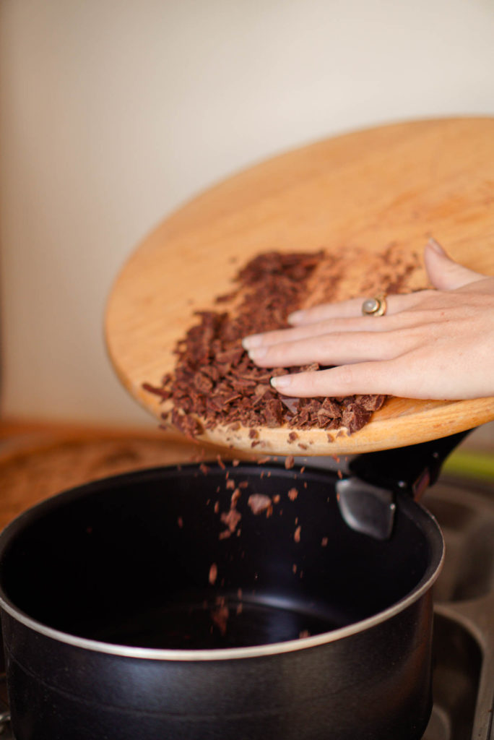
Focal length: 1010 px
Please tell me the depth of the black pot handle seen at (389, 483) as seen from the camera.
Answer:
About 43.6 centimeters from the camera.
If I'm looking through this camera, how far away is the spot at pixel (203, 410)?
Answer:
About 42.6 centimeters.
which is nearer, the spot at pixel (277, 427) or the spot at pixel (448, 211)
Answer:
The spot at pixel (277, 427) is the nearer one.
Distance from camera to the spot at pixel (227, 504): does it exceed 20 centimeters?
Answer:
yes
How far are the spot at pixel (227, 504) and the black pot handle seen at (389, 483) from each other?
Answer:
About 8.4 centimeters, straight-line.
